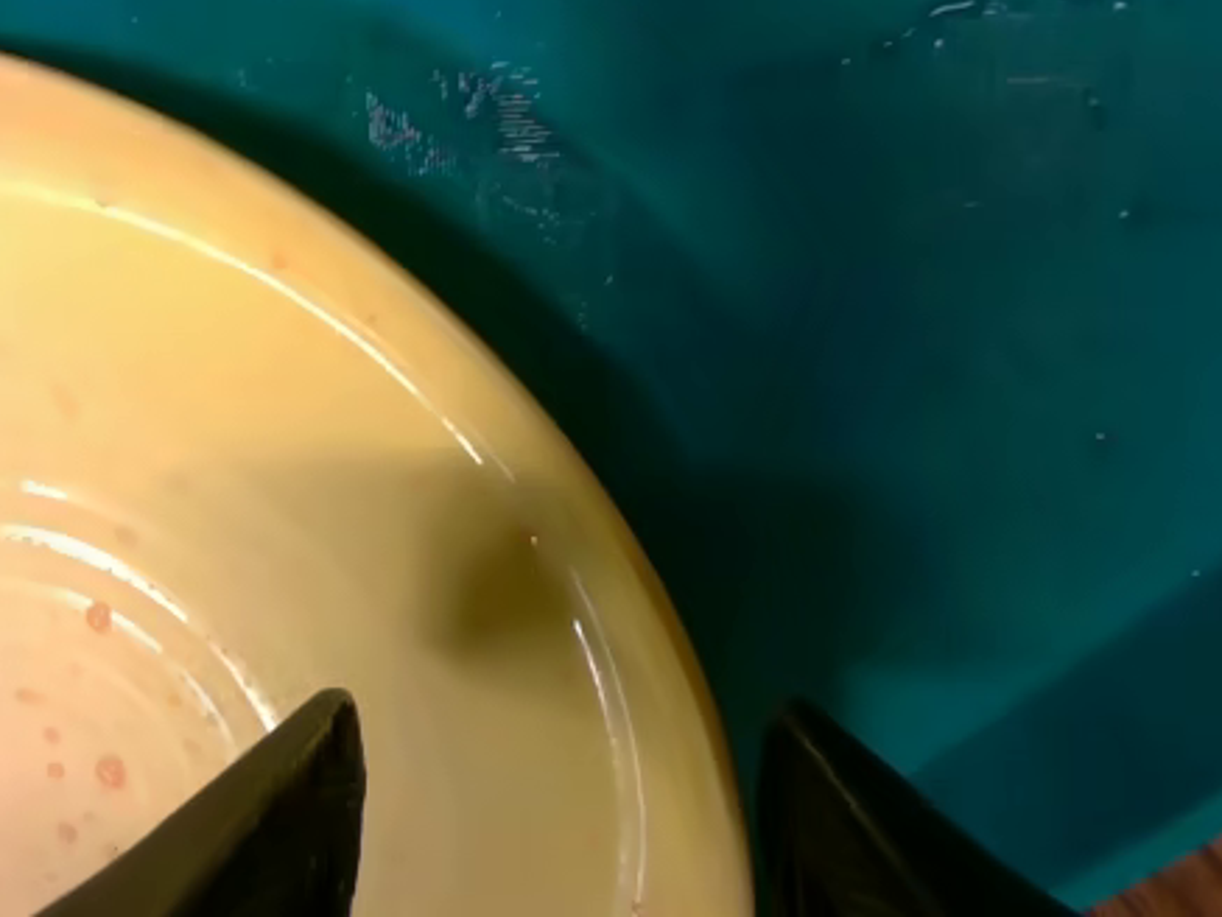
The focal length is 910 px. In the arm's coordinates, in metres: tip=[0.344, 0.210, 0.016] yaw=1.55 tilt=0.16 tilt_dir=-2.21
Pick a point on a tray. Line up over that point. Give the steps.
Tray: pixel (1013, 331)
Spot straight below the gripper: (567, 682)
Error right in the picture ≈ 0.046 m
Error up in the picture ≈ 0.041 m
Picture right, in the arm's axes = (cos(yaw), sin(yaw)) = (cos(1.55), sin(1.55)) = (0.021, 1.000)
Picture up, in the arm's axes = (-sin(yaw), cos(yaw)) = (-1.000, 0.021)
Move = error right × picture right + error up × picture up = 0.046 × (0.021, 1.000) + 0.041 × (-1.000, 0.021) = (-0.040, 0.047) m
Goal = tip + move = (0.344, 0.210) + (-0.040, 0.047) = (0.304, 0.257) m
Length of the move = √((-0.040)² + 0.047²) = 0.062 m
Lined up before moving (within 0.02 m)? 0.062 ≥ 0.02, so no
